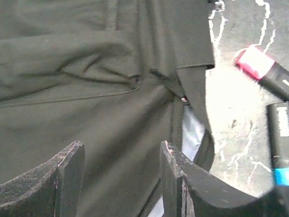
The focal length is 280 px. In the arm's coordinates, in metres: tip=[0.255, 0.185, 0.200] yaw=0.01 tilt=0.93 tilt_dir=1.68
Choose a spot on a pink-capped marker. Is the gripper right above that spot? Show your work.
Pink-capped marker: at (279, 80)
Spot straight below the gripper: (142, 141)
Error right in the image ≈ 0.148 m
Error up in the image ≈ 0.065 m
Image right, in the arm's axes = (cos(yaw), sin(yaw)) = (cos(0.01), sin(0.01)) = (1.000, 0.010)
Image up, in the arm's axes = (-sin(yaw), cos(yaw)) = (-0.010, 1.000)
Move = error right × image right + error up × image up = 0.148 × (1.000, 0.010) + 0.065 × (-0.010, 1.000) = (0.147, 0.066) m
Goal = tip + move = (0.255, 0.185) + (0.147, 0.066) = (0.402, 0.251) m
Length of the move = √(0.147² + 0.066²) = 0.161 m
Lined up (within 0.02 m)? 0.161 ≥ 0.02, so no
